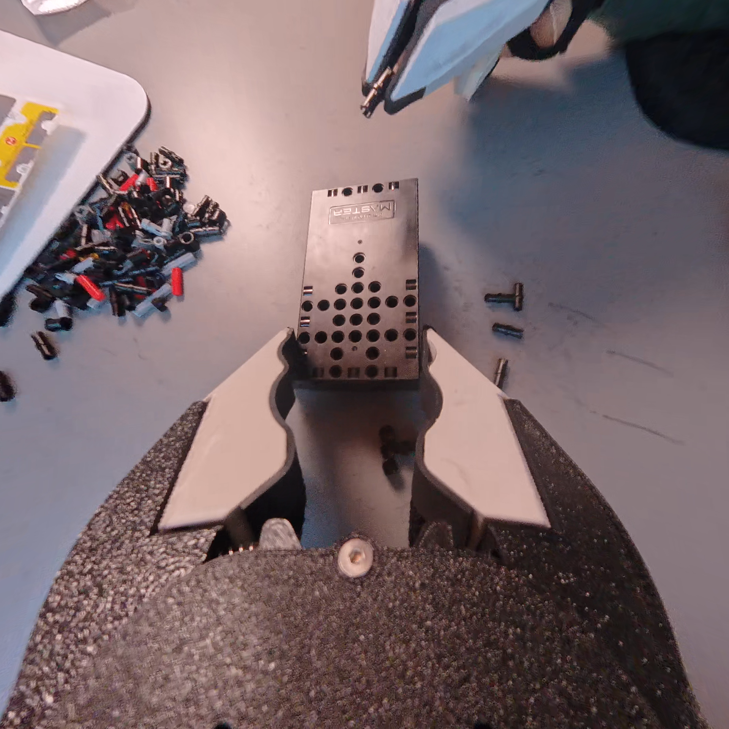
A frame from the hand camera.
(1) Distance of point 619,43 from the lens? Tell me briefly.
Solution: Looks like 0.236m.
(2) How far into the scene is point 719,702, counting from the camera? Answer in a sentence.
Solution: That's 0.133m.
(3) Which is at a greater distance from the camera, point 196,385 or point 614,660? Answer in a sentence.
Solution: That's point 196,385.
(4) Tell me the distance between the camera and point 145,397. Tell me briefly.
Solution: Maybe 0.157m.
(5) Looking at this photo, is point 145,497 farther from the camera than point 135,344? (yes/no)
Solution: No
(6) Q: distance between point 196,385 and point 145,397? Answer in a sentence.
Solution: That's roughly 0.025m.
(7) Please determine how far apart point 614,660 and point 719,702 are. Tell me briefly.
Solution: Around 0.186m.
